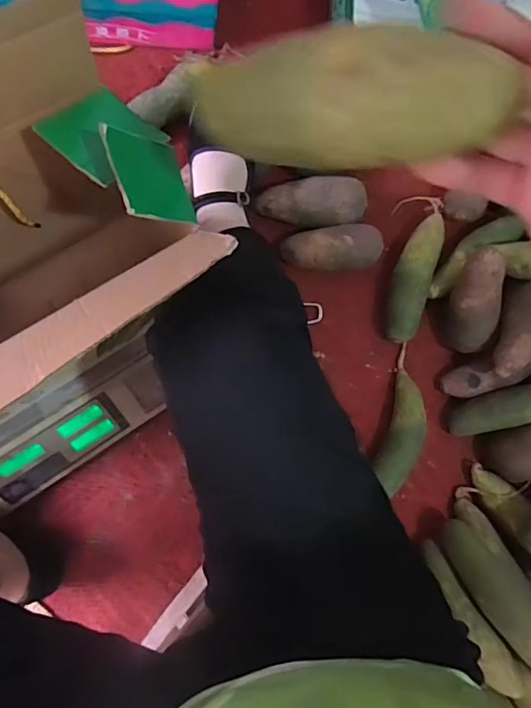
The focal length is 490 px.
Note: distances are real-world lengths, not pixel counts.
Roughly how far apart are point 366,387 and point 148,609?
44.6 centimetres

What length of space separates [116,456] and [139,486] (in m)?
0.054

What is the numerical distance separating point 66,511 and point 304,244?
0.498 metres

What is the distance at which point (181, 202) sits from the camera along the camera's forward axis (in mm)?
388

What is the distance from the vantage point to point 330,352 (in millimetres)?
767

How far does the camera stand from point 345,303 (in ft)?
2.560

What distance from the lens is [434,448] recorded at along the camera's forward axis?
773 mm

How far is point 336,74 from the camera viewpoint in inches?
7.90

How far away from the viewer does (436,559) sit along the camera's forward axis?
2.265 feet

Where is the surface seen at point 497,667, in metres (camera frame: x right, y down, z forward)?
(0.300, 0.405, 0.634)

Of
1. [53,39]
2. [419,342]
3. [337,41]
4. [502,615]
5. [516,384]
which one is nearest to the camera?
[337,41]

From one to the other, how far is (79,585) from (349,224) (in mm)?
633

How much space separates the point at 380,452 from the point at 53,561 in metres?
0.471

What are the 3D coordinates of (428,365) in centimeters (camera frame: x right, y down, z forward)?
(26.5, 1.8, 79.7)

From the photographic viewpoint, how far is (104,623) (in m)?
0.653

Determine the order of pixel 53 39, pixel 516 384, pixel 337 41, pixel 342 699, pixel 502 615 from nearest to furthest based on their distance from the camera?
pixel 337 41 → pixel 342 699 → pixel 53 39 → pixel 502 615 → pixel 516 384

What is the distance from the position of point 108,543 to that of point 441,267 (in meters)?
0.633

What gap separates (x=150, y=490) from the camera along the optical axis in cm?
69.3

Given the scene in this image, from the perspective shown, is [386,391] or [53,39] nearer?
[53,39]

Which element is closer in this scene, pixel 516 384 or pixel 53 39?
pixel 53 39

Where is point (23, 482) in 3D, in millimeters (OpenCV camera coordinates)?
(-312, 165, 634)

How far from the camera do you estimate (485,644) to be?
0.643 metres
